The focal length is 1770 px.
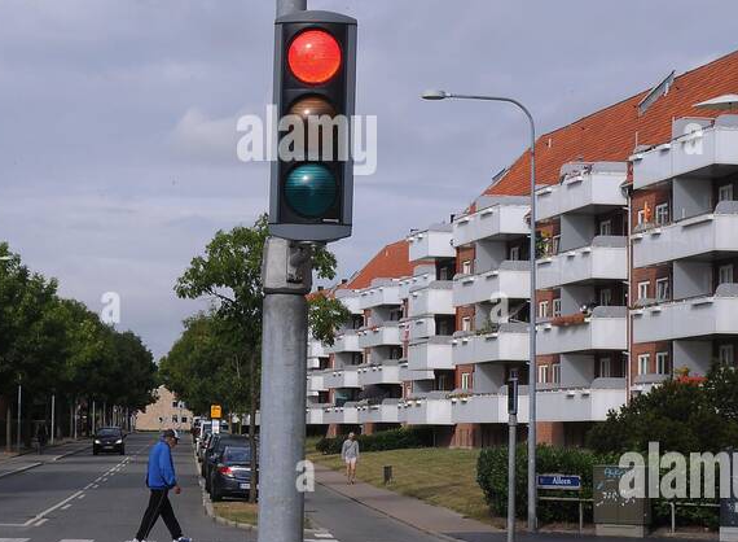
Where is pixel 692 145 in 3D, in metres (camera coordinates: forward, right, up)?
(56.03, 10.16, 3.94)

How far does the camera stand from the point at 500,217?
79.1 meters

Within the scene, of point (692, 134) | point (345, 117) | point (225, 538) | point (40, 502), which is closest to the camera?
point (345, 117)

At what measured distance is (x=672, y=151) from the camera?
57711 mm

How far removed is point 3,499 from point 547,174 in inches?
1515

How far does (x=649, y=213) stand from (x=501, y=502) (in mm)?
27012

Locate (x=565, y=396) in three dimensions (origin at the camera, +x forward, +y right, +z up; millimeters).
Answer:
(66530, 7296, -4641)

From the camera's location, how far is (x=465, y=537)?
34249 millimetres

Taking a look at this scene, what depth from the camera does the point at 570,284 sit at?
226ft

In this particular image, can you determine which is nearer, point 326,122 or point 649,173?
point 326,122

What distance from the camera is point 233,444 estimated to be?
1850 inches

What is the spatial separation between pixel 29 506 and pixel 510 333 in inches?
1410

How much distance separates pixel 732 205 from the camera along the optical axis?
5492 cm

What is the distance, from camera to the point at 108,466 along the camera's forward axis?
248 feet

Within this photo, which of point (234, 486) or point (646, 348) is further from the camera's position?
point (646, 348)

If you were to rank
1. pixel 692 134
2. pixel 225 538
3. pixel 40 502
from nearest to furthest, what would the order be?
pixel 225 538
pixel 40 502
pixel 692 134

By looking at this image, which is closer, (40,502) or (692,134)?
(40,502)

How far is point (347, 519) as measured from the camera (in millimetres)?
40949

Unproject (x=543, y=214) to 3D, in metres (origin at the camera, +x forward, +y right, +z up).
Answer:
(71.44, 6.99, 2.27)

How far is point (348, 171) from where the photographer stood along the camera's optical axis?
7.51 meters

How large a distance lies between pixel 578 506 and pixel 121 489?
19147 millimetres

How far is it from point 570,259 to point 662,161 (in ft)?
30.1

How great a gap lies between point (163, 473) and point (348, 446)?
38.9 m
